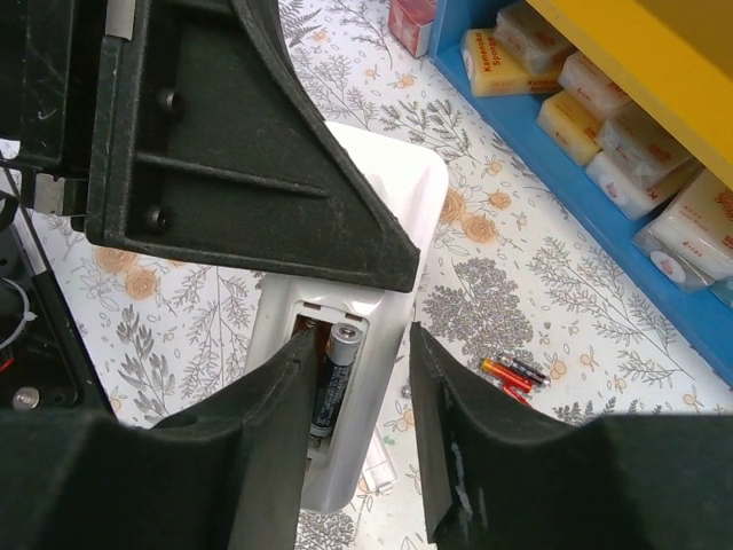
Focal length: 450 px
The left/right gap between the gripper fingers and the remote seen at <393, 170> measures 0.9 cm to the right.
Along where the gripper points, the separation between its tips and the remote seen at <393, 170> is 3.0 cm.
